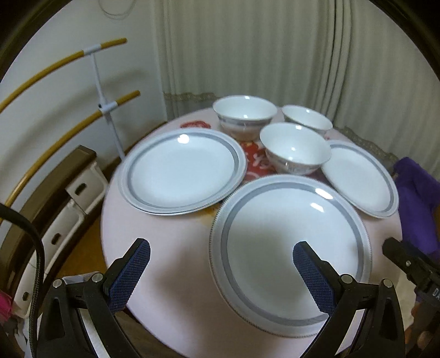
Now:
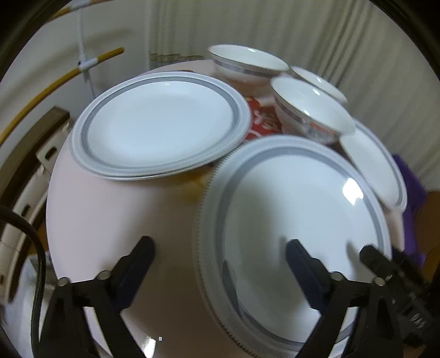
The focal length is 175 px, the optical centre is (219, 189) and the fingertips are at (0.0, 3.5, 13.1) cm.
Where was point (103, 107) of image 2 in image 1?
[141, 160]
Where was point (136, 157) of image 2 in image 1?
[168, 198]
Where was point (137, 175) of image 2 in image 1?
[172, 210]
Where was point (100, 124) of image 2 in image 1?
[140, 173]
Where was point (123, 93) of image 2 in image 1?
[153, 147]
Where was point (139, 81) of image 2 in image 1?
[163, 138]
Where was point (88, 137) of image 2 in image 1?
[132, 182]
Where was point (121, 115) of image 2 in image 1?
[154, 165]
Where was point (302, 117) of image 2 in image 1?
[282, 160]
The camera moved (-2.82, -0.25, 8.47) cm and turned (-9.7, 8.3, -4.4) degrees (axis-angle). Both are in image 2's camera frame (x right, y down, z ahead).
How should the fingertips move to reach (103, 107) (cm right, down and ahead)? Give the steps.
Match in image 1: (141, 160)
Lens distortion: too large to triangulate
Depth ≈ 17.0 cm
Right of the camera ≈ -15.0 cm
Down from the camera ≈ -10.6 cm
Offset = (right, down, depth) - fingertips = (-15.0, -10.6, 17.0) - (0.0, 3.5, 13.1) = (-15.0, -14.1, 3.9) cm
Is that point where the fingertips would close? no
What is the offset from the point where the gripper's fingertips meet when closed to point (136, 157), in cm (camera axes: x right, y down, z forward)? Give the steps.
Match in image 1: (168, 198)
Lens distortion: small
Corrected for the turn = (168, 198) rotated by (9.7, -8.3, 4.4) degrees = (139, 163)
Shift in y = 163 - 157 = 6 px, too small to triangulate
Depth ≈ 16.4 cm
Right of the camera ≈ -8.6 cm
Down from the camera ≈ -3.3 cm
Offset = (right, down, depth) - fingertips = (-8.6, -3.3, 16.4) - (0.0, 3.5, 13.1) = (-8.6, -6.8, 3.3) cm
Is that point where the fingertips would close? no
